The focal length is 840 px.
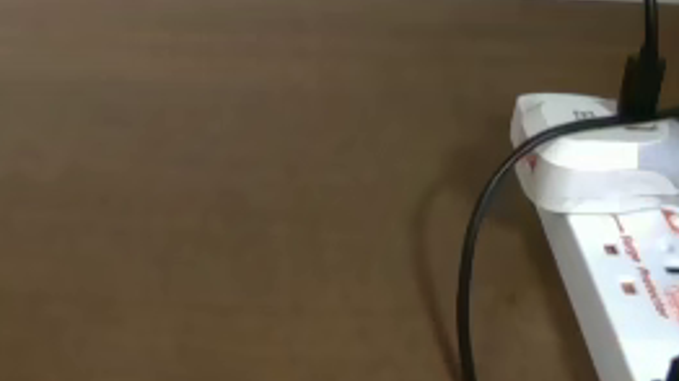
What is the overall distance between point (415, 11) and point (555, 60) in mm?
104

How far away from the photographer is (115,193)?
1.307 feet

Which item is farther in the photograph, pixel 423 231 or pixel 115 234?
pixel 423 231

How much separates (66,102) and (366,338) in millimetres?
227

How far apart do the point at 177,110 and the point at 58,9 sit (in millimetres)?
157

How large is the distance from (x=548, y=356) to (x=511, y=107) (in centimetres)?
19.1

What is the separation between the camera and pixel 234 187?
412 millimetres

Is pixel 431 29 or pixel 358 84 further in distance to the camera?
pixel 431 29

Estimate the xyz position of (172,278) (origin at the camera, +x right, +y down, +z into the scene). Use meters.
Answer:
(-0.071, 0.037, 0.357)

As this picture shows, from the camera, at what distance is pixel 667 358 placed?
31.1 cm

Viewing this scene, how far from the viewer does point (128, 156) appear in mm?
423

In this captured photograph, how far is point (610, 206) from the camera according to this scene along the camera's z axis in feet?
1.225

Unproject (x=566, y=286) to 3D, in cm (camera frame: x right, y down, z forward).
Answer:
(9.3, 3.8, 36.6)

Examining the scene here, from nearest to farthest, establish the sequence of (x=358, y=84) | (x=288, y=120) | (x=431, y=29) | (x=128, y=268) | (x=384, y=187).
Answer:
(x=128, y=268) → (x=384, y=187) → (x=288, y=120) → (x=358, y=84) → (x=431, y=29)

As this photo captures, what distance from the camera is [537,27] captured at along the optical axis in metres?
0.593

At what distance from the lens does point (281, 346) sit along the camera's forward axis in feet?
1.094

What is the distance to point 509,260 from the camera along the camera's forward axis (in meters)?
0.388

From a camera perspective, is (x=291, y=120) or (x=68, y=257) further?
(x=291, y=120)

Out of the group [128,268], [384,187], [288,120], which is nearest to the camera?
[128,268]

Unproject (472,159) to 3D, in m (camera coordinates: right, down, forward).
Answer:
(0.069, -0.017, 0.451)

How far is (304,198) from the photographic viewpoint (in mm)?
409

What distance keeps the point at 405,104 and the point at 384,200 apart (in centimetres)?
9.5

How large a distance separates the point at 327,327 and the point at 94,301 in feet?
0.310
